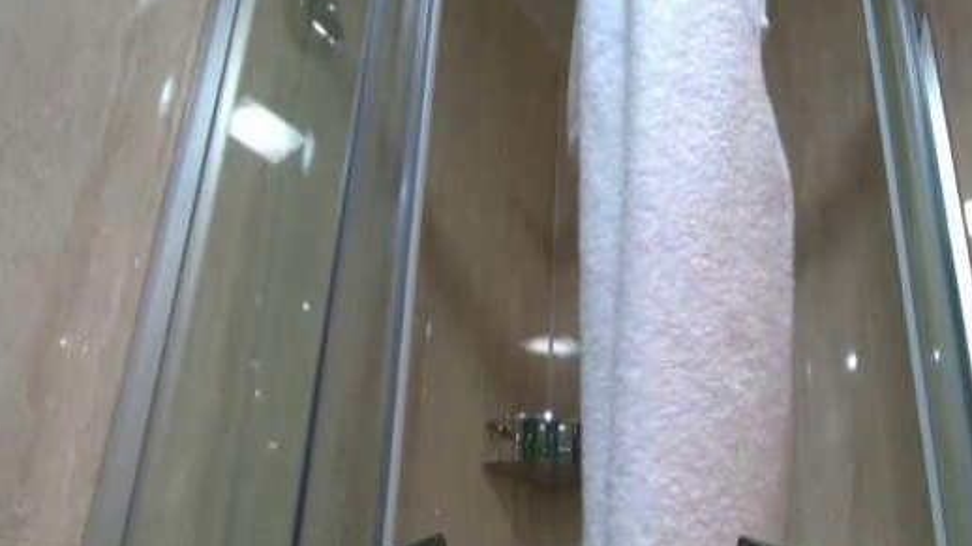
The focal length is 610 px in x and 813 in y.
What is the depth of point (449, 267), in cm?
125.1
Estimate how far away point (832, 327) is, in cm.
112.5
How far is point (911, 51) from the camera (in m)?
0.743
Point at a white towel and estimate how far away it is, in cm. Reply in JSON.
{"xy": [687, 201], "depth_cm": 33.4}
